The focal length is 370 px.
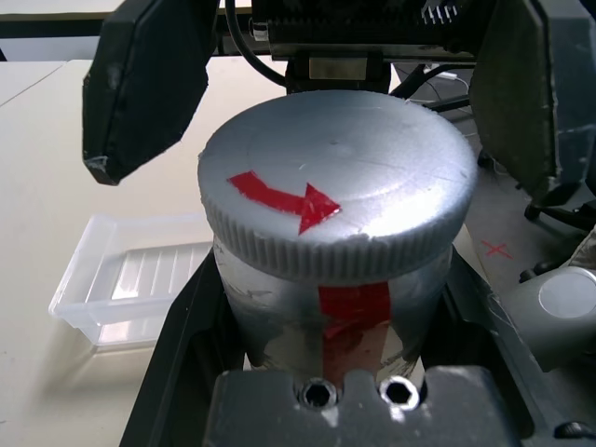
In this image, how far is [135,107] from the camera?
76mm

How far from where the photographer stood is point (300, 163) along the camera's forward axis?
82 mm

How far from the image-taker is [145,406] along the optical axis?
7.1 centimetres

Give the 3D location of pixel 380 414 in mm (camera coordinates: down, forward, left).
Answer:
(33, 64, -14)

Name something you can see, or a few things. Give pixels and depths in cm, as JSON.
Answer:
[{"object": "grey cap", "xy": [335, 186], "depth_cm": 7.6}, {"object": "bottle", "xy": [335, 270], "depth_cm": 6.8}]

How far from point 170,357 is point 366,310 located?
0.044 meters

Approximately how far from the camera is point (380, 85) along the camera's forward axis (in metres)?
0.133

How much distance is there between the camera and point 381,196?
0.073 m

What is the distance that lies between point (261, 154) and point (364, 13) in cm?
6.9

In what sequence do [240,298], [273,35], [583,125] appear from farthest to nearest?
[273,35]
[240,298]
[583,125]

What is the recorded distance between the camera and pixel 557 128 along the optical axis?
0.207ft

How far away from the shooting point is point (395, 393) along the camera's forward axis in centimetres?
6.9

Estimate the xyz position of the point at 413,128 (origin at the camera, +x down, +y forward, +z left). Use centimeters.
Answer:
(-2.4, 9.0, -2.7)

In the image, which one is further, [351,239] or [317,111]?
[317,111]

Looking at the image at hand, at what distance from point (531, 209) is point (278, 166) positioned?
1.401m

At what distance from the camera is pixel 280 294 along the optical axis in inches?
3.01

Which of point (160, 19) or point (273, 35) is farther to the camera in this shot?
point (273, 35)

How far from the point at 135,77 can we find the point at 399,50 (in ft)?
0.287
